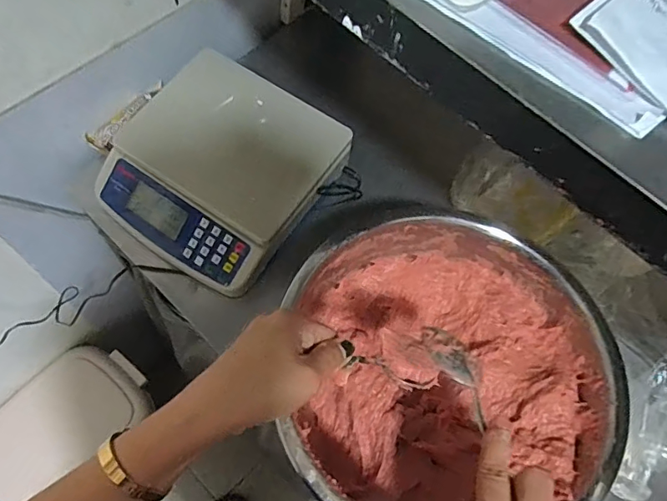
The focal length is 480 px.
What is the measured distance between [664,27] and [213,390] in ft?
1.071

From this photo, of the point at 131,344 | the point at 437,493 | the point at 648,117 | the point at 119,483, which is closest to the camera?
the point at 119,483

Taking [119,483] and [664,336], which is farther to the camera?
[664,336]

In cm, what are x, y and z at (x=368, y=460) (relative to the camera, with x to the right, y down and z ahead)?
(3.1, 19.5, 43.6)

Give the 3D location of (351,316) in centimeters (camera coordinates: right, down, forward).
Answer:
(1.6, 6.8, 48.7)

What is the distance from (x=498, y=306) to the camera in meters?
0.488

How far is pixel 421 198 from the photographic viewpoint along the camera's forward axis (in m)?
0.611

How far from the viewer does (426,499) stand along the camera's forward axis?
397 mm

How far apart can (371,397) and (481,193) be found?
25.5 centimetres

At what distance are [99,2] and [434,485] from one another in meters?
0.552

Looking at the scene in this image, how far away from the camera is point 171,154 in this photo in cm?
53.0

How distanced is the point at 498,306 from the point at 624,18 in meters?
0.264

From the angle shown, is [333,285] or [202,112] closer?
[333,285]

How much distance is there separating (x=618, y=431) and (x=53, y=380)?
0.858 meters

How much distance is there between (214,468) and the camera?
1117 mm

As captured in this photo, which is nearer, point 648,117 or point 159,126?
point 648,117

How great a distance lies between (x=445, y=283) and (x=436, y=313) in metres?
0.033

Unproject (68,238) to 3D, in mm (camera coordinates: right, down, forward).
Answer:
(-373, -15, 648)

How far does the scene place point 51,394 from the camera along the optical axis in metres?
0.824

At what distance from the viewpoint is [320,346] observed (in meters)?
0.311

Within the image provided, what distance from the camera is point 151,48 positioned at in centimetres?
56.7

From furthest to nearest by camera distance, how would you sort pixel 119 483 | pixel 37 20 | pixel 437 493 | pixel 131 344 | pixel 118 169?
pixel 131 344
pixel 118 169
pixel 37 20
pixel 437 493
pixel 119 483

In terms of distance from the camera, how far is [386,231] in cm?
45.8
